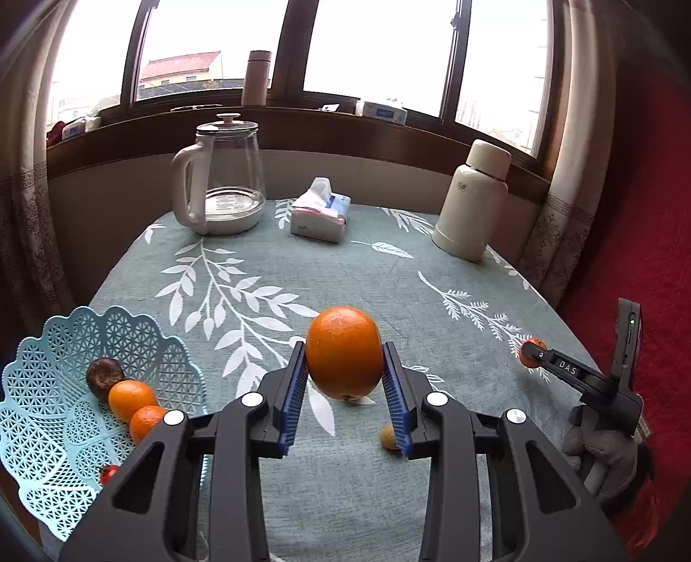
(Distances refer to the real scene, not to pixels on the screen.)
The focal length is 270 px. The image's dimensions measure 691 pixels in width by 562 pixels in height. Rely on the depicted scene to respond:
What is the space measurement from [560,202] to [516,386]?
923 mm

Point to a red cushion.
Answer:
[648,259]

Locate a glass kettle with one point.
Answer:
(225, 190)

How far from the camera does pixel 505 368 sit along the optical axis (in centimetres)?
28.5

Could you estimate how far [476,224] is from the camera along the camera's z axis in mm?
478

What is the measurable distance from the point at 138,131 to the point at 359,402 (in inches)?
31.50

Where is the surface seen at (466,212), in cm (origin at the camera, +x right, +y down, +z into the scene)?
(24.4, -14.1, 47.6)

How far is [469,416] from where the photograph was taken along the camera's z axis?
0.065 metres

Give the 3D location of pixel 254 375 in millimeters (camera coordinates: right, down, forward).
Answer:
(-84, 87, 232)

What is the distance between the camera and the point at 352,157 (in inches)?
26.14

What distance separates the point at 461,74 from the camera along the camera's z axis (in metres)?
0.627

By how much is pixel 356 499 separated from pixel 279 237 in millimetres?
398

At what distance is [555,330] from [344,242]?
42.5cm

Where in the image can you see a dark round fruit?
[103,375]

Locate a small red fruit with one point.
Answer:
(109,472)

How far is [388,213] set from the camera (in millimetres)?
611

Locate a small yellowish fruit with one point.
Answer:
(387,437)

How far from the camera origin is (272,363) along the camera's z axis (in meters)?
0.247

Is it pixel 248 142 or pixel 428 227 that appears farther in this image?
pixel 428 227

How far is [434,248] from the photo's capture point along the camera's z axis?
52.7cm

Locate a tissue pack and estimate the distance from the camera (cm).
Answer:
(319, 213), 44.2 cm

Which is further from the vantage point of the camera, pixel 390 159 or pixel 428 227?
pixel 390 159

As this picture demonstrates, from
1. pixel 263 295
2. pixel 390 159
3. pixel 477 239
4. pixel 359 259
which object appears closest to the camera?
pixel 263 295
